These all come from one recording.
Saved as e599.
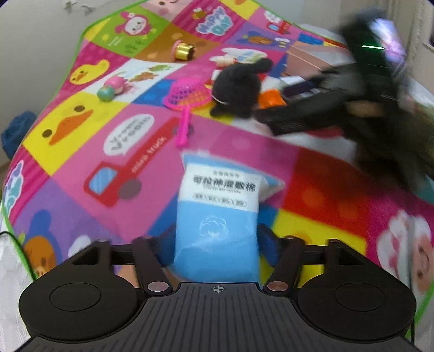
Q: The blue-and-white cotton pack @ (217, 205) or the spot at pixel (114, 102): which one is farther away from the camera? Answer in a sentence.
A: That would be the spot at pixel (114, 102).
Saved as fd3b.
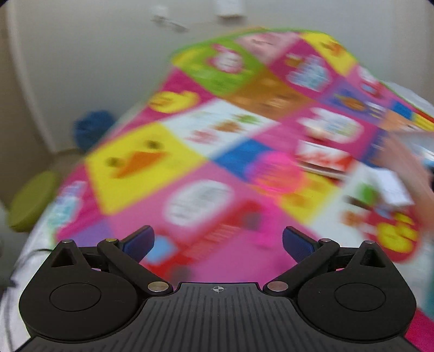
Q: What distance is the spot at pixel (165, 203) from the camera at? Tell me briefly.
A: Maybe 285 millimetres.
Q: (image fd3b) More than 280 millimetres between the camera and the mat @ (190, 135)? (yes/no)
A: yes
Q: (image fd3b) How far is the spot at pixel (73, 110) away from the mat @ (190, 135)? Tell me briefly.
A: About 1593 millimetres, straight-line.
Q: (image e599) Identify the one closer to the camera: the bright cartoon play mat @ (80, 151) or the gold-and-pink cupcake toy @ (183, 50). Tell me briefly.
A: The bright cartoon play mat, it seems.
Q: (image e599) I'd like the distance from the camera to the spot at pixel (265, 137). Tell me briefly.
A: Looks like 254 millimetres.
